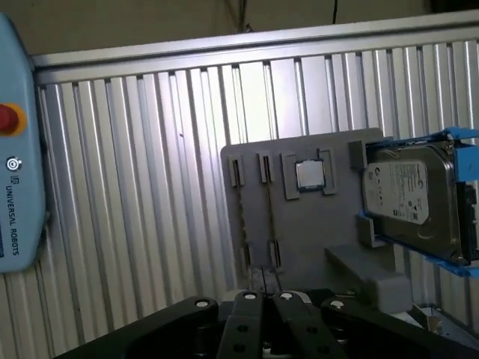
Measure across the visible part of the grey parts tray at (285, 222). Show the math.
Real size ≈ 16.7 cm
Opposite edges: (230, 223), (361, 208)
Size in the image = √((361 - 230)² + (223 - 208)²) = 132 px
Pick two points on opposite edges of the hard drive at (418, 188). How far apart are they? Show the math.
Real size ≈ 10.3 cm
Opposite edges: (416, 140), (422, 252)
Size in the image = √((422 - 416)² + (252 - 140)²) = 112 px
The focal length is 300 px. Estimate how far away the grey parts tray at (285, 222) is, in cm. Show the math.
Depth = focal length · real size / size in the image = 300 · 16.7 / 132 = 38.0 cm
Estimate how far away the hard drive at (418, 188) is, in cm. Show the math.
Depth = focal length · real size / size in the image = 300 · 10.3 / 112 = 27.6 cm
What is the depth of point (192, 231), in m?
0.375
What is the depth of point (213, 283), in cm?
37.9
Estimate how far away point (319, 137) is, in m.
0.368
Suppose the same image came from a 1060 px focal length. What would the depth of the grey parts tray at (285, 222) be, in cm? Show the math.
Depth = focal length · real size / size in the image = 1060 · 16.7 / 132 = 134.1 cm
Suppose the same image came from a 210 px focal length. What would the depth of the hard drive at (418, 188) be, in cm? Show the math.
Depth = focal length · real size / size in the image = 210 · 10.3 / 112 = 19.3 cm
